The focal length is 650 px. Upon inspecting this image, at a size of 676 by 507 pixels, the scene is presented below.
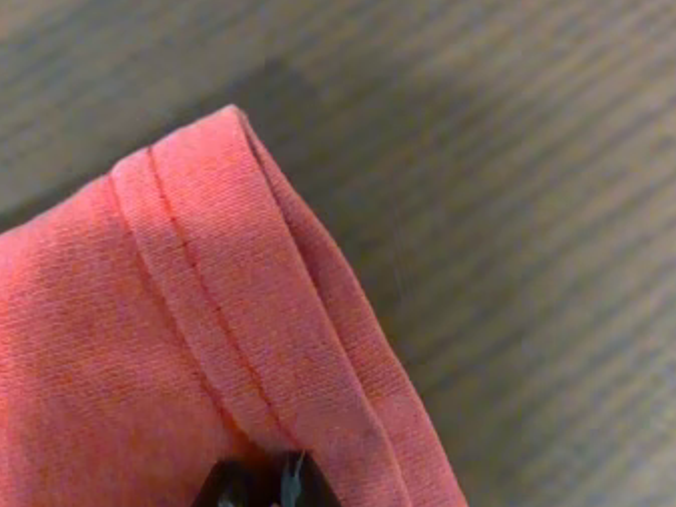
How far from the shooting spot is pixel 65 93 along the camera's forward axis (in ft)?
0.34

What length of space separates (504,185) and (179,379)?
0.06 meters

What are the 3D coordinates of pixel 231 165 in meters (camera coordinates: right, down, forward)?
(-0.016, -0.013, 0.096)

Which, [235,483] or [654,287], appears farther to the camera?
[654,287]

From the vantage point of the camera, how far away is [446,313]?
0.10m

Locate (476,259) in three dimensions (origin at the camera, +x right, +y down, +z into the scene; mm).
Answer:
(21, 1, 103)

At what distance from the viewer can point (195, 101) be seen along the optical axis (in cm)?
10.4

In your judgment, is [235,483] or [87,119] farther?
[87,119]

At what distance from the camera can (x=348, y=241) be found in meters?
0.10

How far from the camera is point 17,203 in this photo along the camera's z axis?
0.10m

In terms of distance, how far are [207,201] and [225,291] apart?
0.01 m

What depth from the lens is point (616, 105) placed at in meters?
0.11

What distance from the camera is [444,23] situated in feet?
0.35

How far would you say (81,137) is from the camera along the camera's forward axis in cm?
10.3

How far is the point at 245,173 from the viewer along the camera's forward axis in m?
0.10

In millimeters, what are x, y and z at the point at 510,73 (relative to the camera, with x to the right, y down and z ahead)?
(27, -28, 106)

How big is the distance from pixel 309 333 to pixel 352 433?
16 mm

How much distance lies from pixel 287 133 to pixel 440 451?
5.4cm

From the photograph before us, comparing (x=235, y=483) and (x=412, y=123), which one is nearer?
(x=235, y=483)

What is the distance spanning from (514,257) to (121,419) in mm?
64

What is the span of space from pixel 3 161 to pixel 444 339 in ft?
0.25
